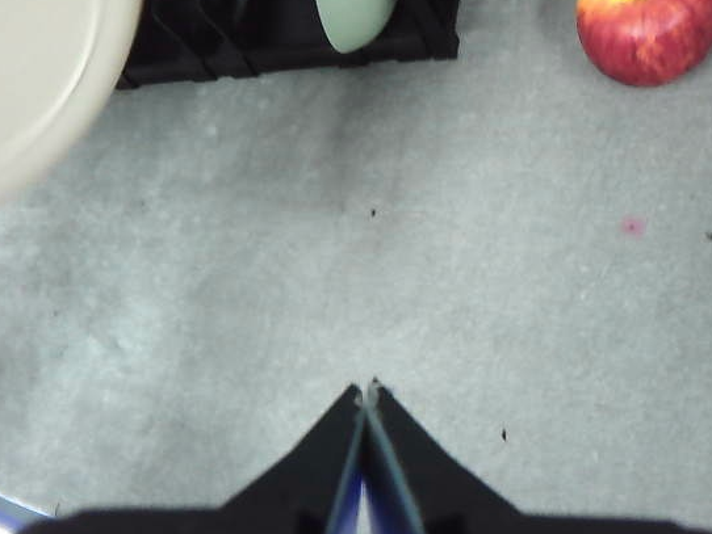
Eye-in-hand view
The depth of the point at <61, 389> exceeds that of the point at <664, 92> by 16 cm.
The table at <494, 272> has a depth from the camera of 35 cm.
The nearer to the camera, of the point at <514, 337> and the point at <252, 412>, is the point at <514, 337>.
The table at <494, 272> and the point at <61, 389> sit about 37 cm from each other.
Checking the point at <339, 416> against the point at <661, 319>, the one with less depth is the point at <339, 416>.
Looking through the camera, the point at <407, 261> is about 38 cm away.
